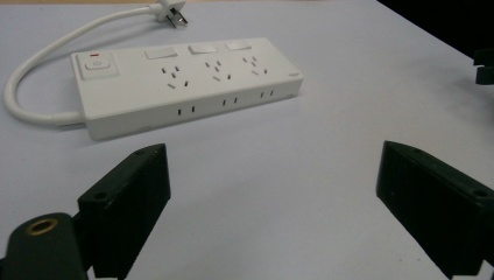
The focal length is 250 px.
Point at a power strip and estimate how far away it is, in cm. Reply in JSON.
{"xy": [153, 86], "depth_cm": 21.9}
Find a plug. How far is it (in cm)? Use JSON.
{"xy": [169, 14], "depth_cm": 32.8}
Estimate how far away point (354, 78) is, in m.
0.351
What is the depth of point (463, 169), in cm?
27.2
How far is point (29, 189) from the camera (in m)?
0.166
